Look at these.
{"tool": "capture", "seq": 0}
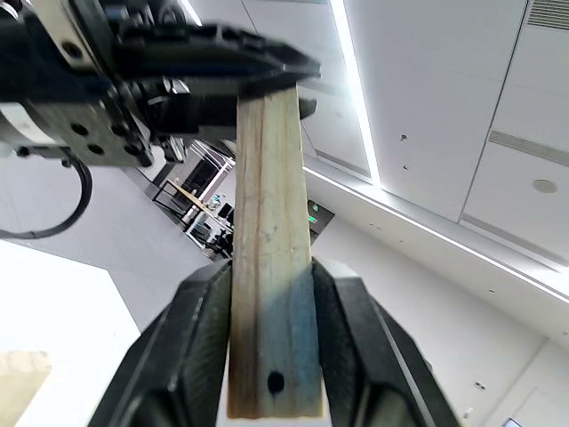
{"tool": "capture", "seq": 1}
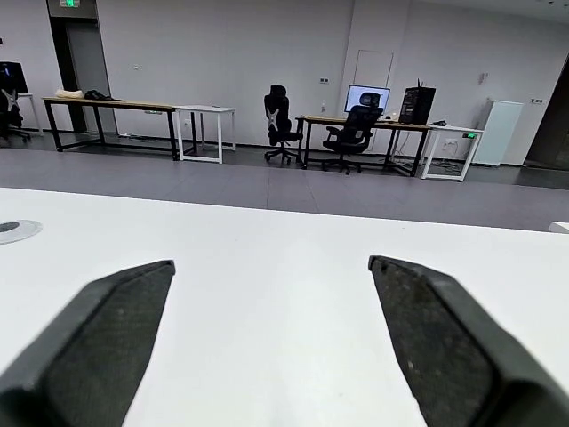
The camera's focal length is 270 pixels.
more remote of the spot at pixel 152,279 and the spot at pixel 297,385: The spot at pixel 297,385.
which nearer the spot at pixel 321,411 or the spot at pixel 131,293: The spot at pixel 131,293.
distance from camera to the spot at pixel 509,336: 5 cm.
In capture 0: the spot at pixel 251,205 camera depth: 10 cm.
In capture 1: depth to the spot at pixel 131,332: 7 cm.
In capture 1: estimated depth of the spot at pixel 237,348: 17 cm.
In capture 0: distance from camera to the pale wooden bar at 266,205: 10 cm.
